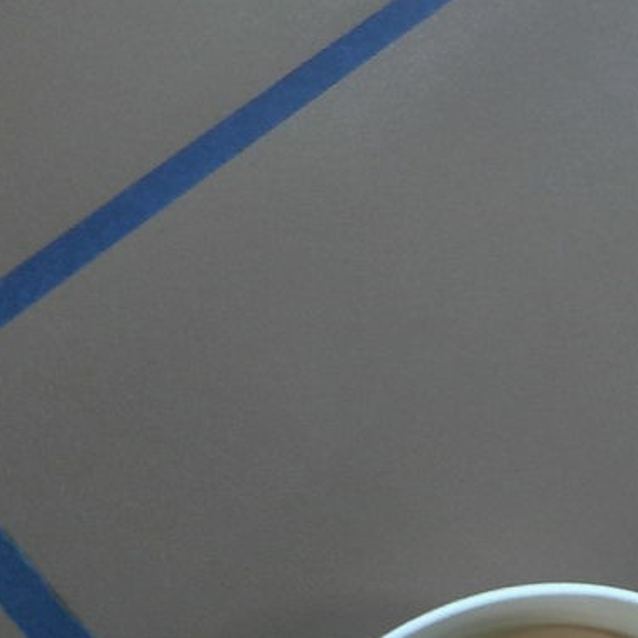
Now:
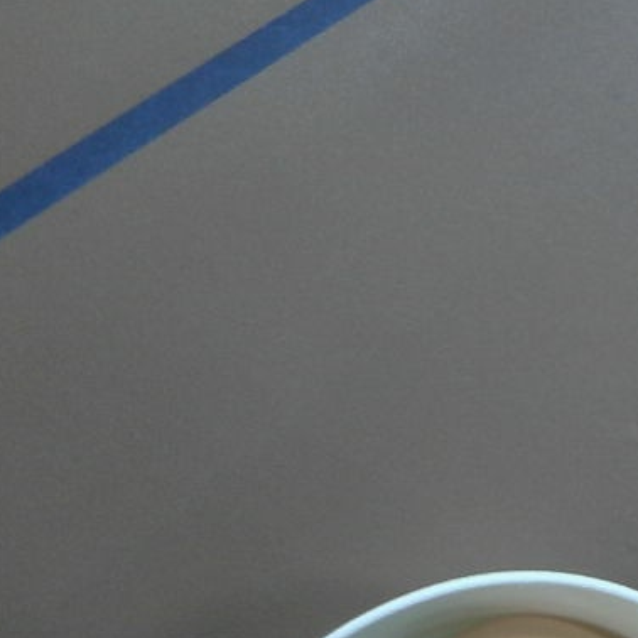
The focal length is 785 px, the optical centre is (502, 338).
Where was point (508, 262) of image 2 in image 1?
[570, 262]
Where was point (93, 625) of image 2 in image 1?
[201, 618]
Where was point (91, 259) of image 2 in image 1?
[180, 274]
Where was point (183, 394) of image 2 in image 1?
[272, 398]
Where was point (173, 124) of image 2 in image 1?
[247, 143]
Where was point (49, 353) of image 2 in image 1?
[146, 364]
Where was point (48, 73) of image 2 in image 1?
[128, 100]
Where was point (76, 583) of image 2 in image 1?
[183, 579]
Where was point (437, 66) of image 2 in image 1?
[492, 77]
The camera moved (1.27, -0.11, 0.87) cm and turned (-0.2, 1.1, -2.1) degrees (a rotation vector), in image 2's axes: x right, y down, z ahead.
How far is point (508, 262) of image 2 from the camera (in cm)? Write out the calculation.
Match in image 1: (570, 262)
Lens distortion: small
With the camera's turn undone = (570, 262) rotated by (0.2, -1.1, 2.1) degrees = (558, 262)
Parallax in x = 558 − 508 = 50 px
Pixels from centre = 558 − 502 = 56 px
Depth = (focal length × move right − pixels from centre × move ahead) / parallax = (785 × 1.27 − 56 × 0.87) / 50 = (996.95 − 48.72) / 50 = 948.23 / 50 = 19.0 cm
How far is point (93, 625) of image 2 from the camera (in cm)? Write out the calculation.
Match in image 1: (201, 618)
Lens distortion: small
With the camera's turn undone = (201, 618) rotated by (0.2, -1.1, 2.1) degrees = (174, 606)
Parallax in x = 174 − 93 = 81 px
Pixels from centre = 174 − 502 = -328 px
Depth = (focal length × move right − pixels from centre × move ahead) / parallax = (785 × 1.27 − (-328) × 0.87) / 81 = (996.95 − (-285.36)) / 81 = 1282.31 / 81 = 15.8 cm
